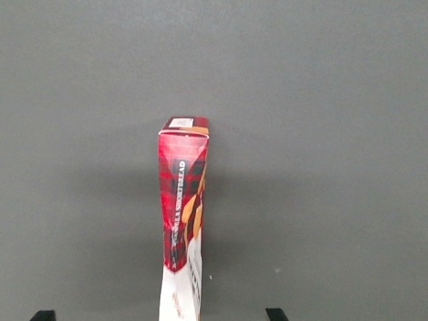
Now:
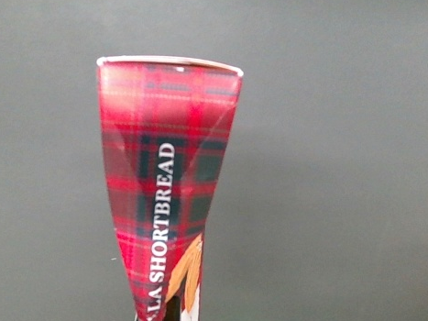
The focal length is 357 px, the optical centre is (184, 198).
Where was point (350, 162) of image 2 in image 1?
out of view
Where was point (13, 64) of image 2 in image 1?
out of view
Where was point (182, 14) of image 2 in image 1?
out of view
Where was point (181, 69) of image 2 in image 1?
moved
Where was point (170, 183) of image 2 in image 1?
moved
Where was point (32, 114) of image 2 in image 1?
[114, 65]
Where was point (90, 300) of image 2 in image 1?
out of view
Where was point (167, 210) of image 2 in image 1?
moved
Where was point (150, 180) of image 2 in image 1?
moved
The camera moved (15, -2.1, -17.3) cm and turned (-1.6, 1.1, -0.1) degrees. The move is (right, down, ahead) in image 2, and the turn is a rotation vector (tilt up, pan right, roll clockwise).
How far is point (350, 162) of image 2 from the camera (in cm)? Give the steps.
Match in image 1: out of view, so can't triangulate
Depth by eye: about 56.2 cm
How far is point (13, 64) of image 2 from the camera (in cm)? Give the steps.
Match in image 1: out of view, so can't triangulate
Depth by eye: about 51.0 cm
